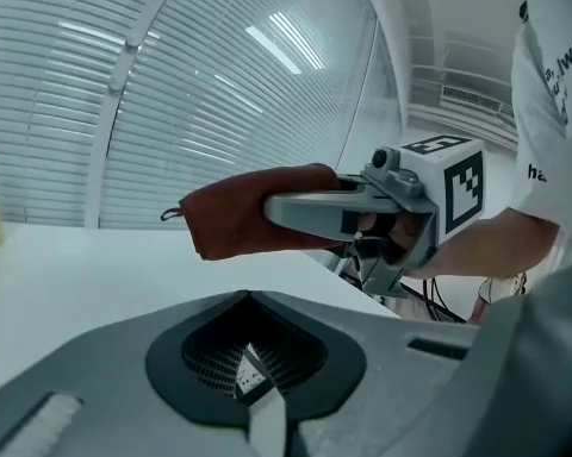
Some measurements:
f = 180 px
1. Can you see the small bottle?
no
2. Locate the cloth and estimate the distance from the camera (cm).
(241, 212), 13.9 centimetres
